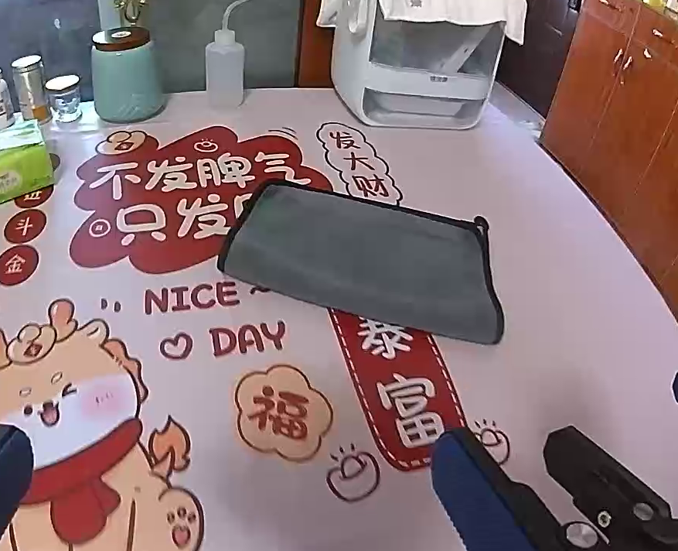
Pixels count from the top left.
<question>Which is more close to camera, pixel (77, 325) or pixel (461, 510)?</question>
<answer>Pretty sure it's pixel (461, 510).</answer>
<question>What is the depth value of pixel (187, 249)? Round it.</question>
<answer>50 centimetres from the camera.</answer>
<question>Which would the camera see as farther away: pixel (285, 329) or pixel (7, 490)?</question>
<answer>Pixel (285, 329) sits farther back.</answer>
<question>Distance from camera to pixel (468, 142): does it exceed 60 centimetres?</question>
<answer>Yes</answer>
